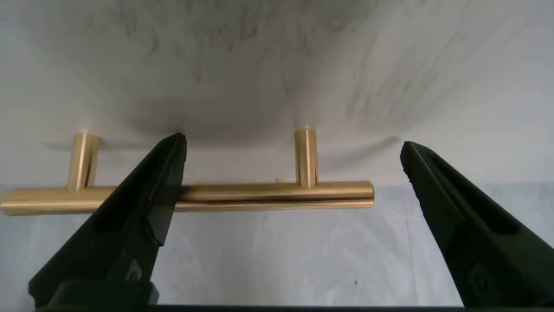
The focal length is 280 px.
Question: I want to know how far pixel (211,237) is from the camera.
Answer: 51.0 centimeters.

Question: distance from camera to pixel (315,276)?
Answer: 50.8 centimeters.

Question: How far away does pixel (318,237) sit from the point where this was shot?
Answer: 51.8 centimeters.

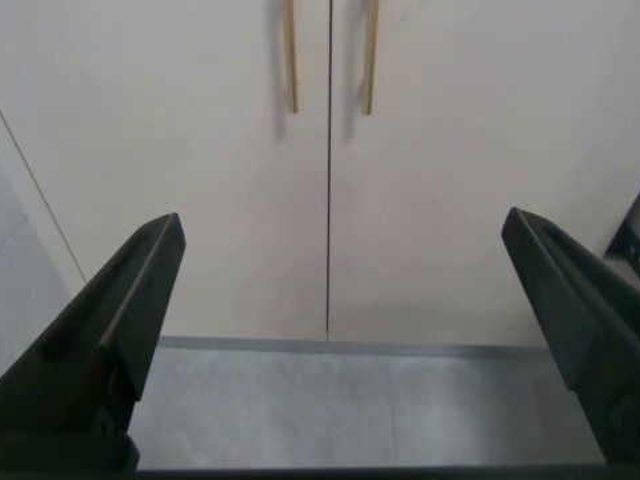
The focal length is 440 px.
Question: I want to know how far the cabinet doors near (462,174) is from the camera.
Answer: 55.1 centimeters.

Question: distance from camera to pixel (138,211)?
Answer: 59.1 centimeters.

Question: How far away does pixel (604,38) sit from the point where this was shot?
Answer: 44.6 centimeters.

